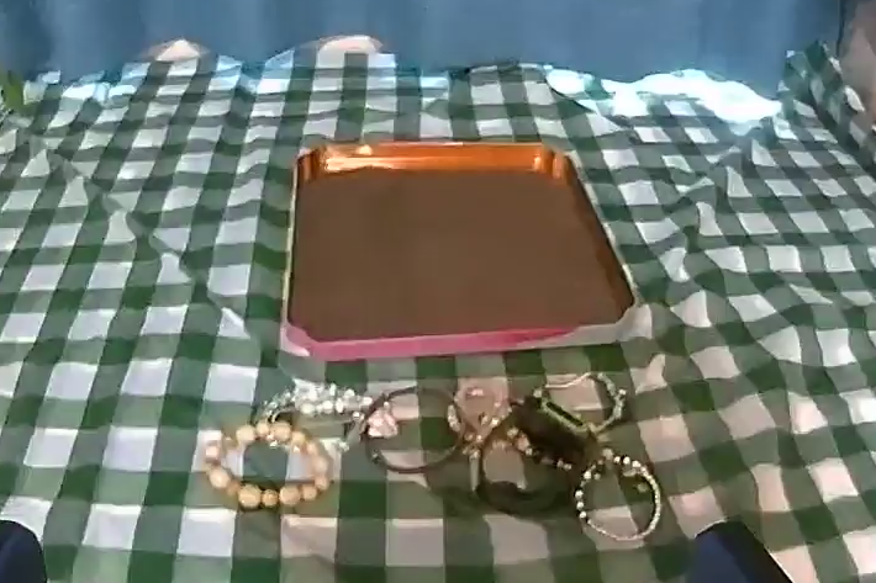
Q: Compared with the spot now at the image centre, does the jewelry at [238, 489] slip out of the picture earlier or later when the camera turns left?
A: Later.
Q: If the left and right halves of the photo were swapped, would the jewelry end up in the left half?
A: No.
